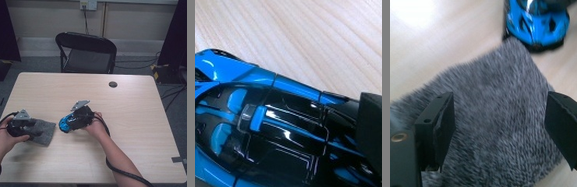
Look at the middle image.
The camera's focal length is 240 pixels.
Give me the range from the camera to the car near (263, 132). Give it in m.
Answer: Approximately 0.101 m
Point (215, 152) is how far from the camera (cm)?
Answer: Approximately 9.7 cm
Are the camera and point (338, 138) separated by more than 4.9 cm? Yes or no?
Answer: Yes
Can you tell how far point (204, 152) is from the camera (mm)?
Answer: Approximately 95 mm
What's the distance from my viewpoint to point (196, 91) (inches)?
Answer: Approximately 4.3 in
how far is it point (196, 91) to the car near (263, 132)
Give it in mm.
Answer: Approximately 39 mm
